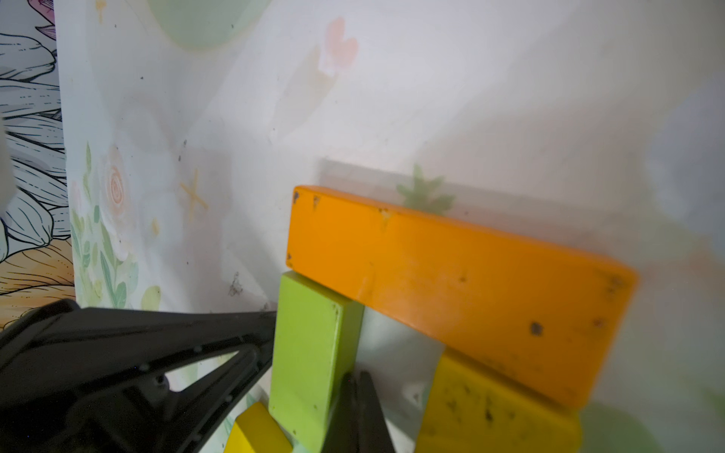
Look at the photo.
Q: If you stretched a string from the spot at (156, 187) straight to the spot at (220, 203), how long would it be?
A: 8.1 centimeters
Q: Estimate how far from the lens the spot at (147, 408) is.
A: 10.4 centimeters
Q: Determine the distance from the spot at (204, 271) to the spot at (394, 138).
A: 13.9 centimeters
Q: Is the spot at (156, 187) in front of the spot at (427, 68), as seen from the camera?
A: Nope
